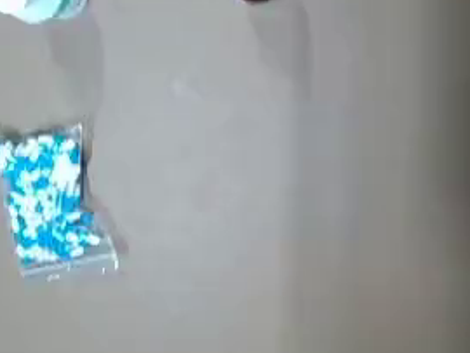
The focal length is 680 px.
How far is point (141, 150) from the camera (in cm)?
58.7
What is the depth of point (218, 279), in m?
0.61
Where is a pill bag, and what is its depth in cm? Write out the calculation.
Position in the image: (61, 239)
Edges: (32, 134), (68, 270)
Apparent span = √((68 − 32)² + (270 − 134)²) = 141 px
Physical span ≈ 12.8 cm
Depth = focal length × physical span / apparent span = 680 × 12.8 / 141 = 61.7 cm
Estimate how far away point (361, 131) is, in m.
0.57
